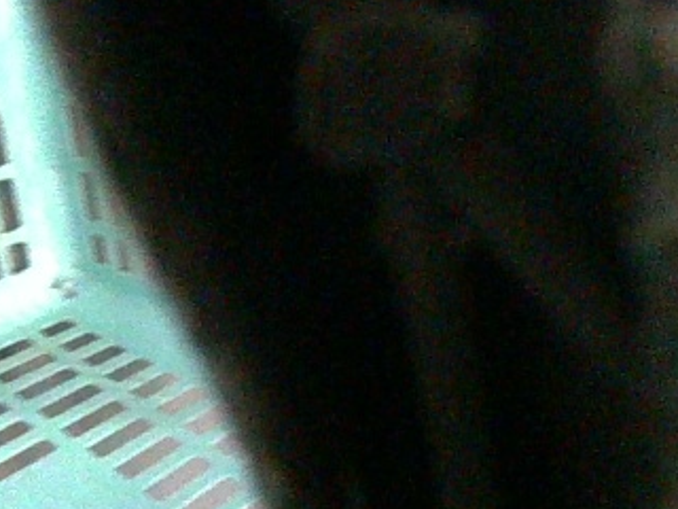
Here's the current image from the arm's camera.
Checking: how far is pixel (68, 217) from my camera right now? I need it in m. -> It's roughly 0.348 metres from the lens.
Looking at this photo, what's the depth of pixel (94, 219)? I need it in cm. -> Somewhere near 35.5 centimetres.
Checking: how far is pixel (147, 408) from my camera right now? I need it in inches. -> I'd estimate 12.1 inches.
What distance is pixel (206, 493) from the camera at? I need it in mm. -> It's 273 millimetres away.
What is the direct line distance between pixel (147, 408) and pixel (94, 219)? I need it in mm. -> They're about 92 millimetres apart.
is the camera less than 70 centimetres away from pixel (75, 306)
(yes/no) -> yes
